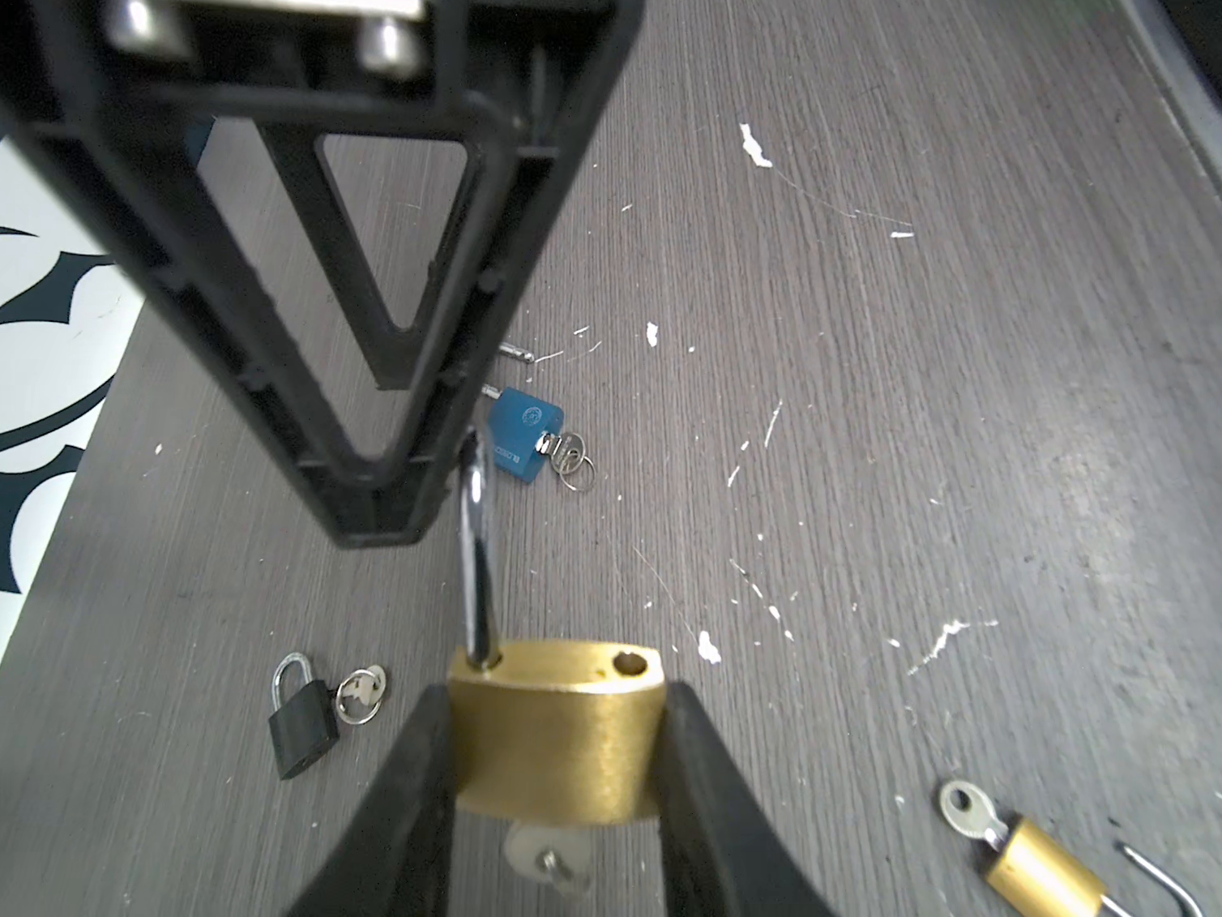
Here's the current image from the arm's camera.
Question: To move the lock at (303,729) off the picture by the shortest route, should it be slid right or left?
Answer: left

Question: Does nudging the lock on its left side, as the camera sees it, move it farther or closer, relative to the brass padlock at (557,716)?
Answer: closer

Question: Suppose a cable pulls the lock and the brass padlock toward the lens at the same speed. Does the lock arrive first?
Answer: no

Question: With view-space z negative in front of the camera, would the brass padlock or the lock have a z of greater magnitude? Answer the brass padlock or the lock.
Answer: the lock

